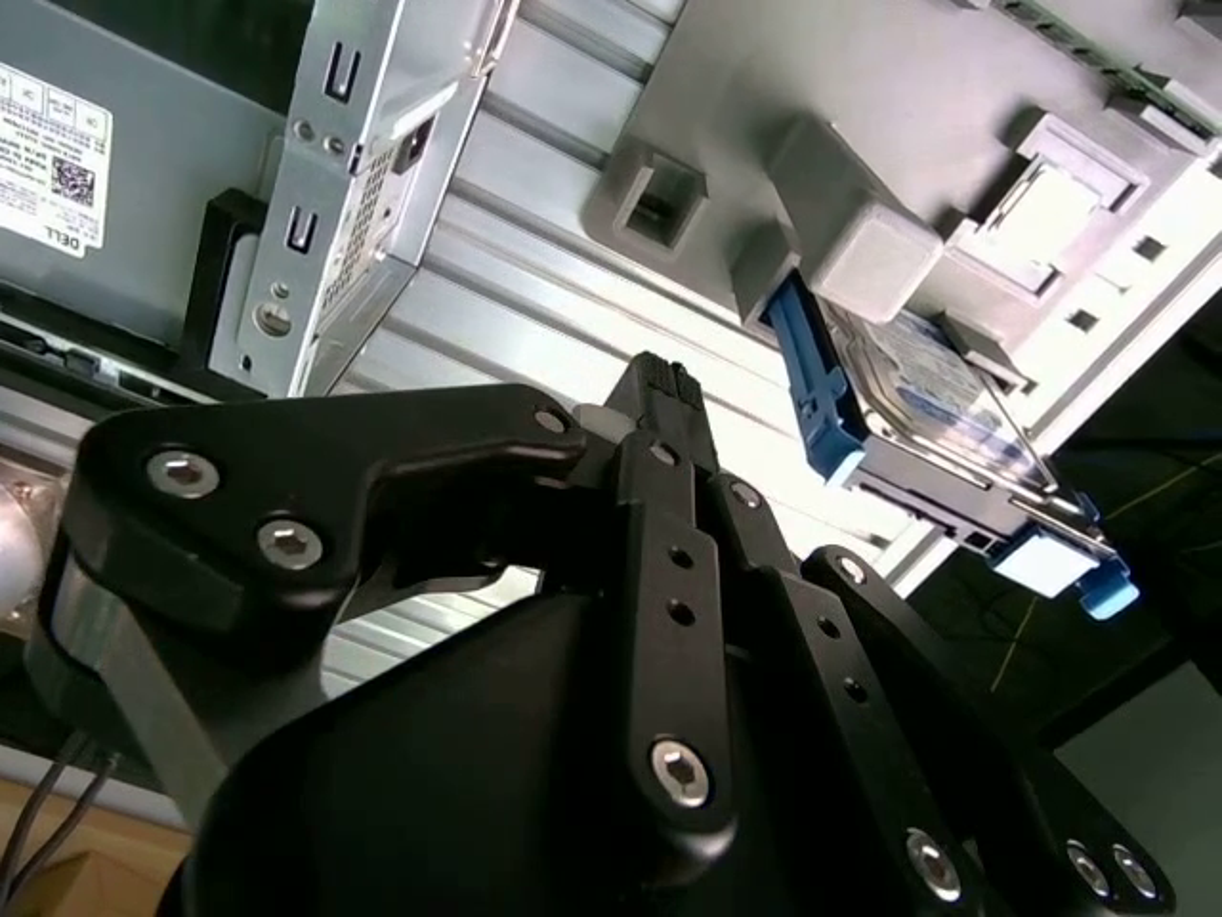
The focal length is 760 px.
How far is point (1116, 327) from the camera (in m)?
0.36
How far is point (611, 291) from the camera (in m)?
0.37
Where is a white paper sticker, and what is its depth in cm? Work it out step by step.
Pixel: (52, 134)
Endpoints: (56, 88), (56, 249)
Apparent size = 249 − 88 = 161 px
Physical size ≈ 4.1 cm
Distance from the camera = focal length × physical size ÷ apparent size = 760 × 4.1 ÷ 161 = 19.4 cm
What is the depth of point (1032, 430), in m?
0.40
